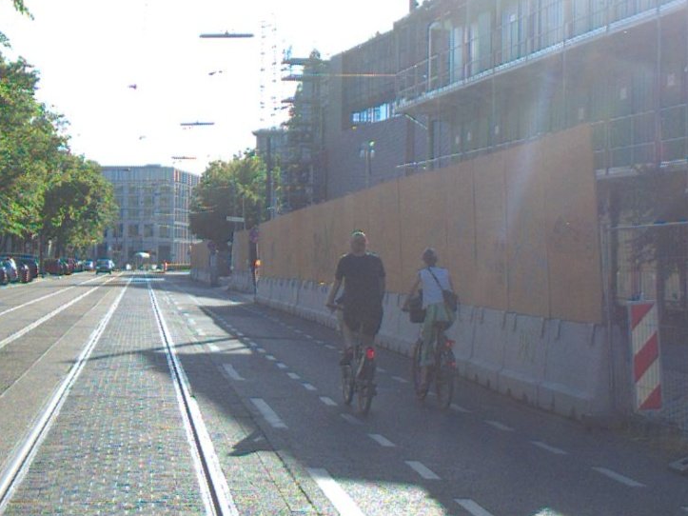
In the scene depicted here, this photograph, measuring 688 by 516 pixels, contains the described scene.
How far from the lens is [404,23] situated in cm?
4872

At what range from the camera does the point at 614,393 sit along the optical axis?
16.2 m

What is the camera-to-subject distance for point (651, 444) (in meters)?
14.5

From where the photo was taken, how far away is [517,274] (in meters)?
20.1

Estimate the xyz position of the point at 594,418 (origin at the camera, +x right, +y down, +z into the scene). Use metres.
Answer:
(2.53, 1.56, 16.03)

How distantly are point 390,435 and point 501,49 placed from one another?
88.2 feet

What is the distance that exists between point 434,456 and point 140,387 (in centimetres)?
615

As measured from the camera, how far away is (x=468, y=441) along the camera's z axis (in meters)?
13.9

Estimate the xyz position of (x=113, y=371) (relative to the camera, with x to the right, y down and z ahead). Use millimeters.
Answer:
(-3050, 1445, 20226)

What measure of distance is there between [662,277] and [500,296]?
42.4 ft

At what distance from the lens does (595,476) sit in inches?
464

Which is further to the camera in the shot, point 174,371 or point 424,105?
point 424,105

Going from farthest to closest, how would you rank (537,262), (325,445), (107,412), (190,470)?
(537,262) > (107,412) > (325,445) > (190,470)

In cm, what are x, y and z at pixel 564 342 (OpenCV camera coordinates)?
(247, 91, 1771)

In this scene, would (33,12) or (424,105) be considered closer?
(33,12)

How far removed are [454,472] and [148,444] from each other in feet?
8.62

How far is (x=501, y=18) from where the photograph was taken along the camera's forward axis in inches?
1569

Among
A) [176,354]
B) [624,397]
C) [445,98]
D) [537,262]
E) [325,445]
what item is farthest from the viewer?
[445,98]

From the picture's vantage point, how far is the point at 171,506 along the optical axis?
9608 mm

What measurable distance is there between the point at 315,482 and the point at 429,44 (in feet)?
130

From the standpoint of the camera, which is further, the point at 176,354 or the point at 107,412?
the point at 176,354

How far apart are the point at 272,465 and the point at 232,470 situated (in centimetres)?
43

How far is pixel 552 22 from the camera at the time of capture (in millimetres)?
39316
